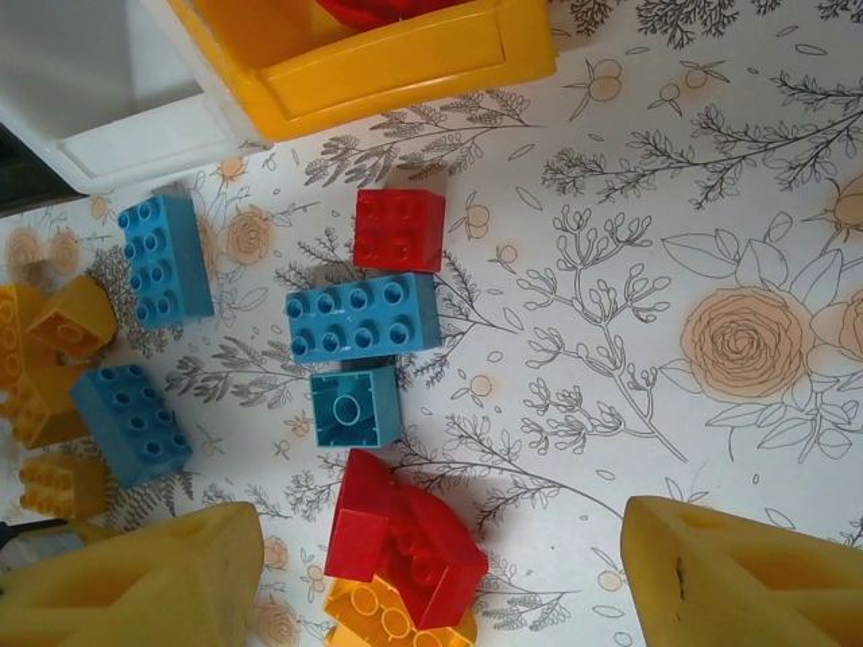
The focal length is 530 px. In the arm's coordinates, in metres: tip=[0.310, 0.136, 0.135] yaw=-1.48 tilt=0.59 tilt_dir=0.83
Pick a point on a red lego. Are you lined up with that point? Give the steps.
Red lego: at (399, 223)
Going straight down, the gripper lands at: (568, 408)
Offset right in the picture ≈ -0.060 m
Offset up in the picture ≈ 0.074 m
Picture right, in the arm's axes = (cos(yaw), sin(yaw)) = (cos(-1.48), sin(-1.48)) = (0.091, -0.996)
Picture up, in the arm's axes = (-sin(yaw), cos(yaw)) = (0.996, 0.091)
Move = offset right × picture right + offset up × picture up = -0.060 × (0.091, -0.996) + 0.074 × (0.996, 0.091) = (0.068, 0.066) m
Target = tip + move = (0.310, 0.136) + (0.068, 0.066) = (0.378, 0.202) m
Length of the move = √(0.068² + 0.066²) = 0.095 m
Lined up (within 0.02 m)? 0.095 ≥ 0.02, so no
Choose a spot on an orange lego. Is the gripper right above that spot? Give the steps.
Orange lego: at (76, 322)
Going straight down, the gripper lands at: (568, 408)
Offset right in the picture ≈ -0.259 m
Offset up in the picture ≈ 0.038 m
Picture right, in the arm's axes = (cos(yaw), sin(yaw)) = (cos(-1.48), sin(-1.48)) = (0.091, -0.996)
Picture up, in the arm's axes = (-sin(yaw), cos(yaw)) = (0.996, 0.091)
Move = offset right × picture right + offset up × picture up = -0.259 × (0.091, -0.996) + 0.038 × (0.996, 0.091) = (0.014, 0.261) m
Target = tip + move = (0.310, 0.136) + (0.014, 0.261) = (0.324, 0.397) m
Length of the move = √(0.014² + 0.261²) = 0.261 m
Lined up (within 0.02 m)? 0.261 ≥ 0.02, so no
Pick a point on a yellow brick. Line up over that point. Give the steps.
Yellow brick: at (41, 410)
Going straight down, the gripper lands at: (568, 408)
Offset right in the picture ≈ -0.267 m
Offset up in the picture ≈ -0.009 m
Picture right, in the arm's axes = (cos(yaw), sin(yaw)) = (cos(-1.48), sin(-1.48)) = (0.091, -0.996)
Picture up, in the arm's axes = (-sin(yaw), cos(yaw)) = (0.996, 0.091)
Move = offset right × picture right + offset up × picture up = -0.267 × (0.091, -0.996) + (-0.009) × (0.996, 0.091) = (-0.033, 0.265) m
Target = tip + move = (0.310, 0.136) + (-0.033, 0.265) = (0.277, 0.401) m
Length of the move = √((-0.033)² + 0.265²) = 0.267 m
Lined up before the move (within 0.02 m)? 0.267 ≥ 0.02, so no
